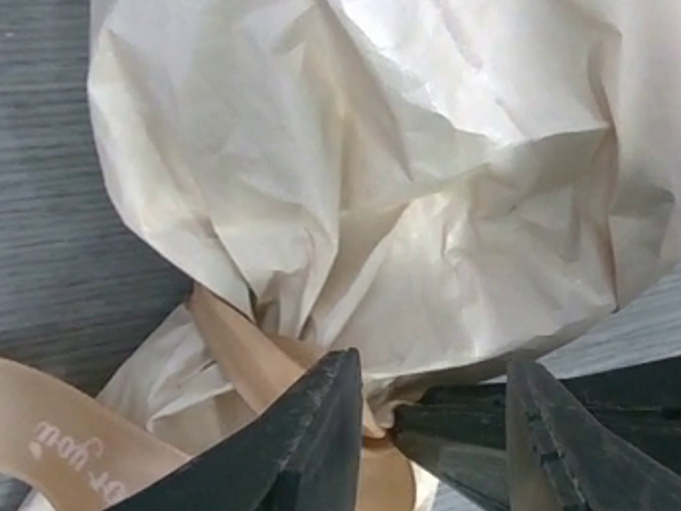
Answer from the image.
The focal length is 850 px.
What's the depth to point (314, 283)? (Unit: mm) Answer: 168 millimetres, roughly.
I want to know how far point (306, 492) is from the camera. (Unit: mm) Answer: 90 millimetres, roughly.
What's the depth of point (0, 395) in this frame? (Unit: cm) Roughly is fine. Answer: The depth is 20 centimetres.
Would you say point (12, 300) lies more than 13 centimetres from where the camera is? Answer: Yes
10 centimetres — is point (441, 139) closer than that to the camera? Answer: No
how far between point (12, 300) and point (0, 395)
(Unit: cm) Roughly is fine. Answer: Roughly 2 centimetres.
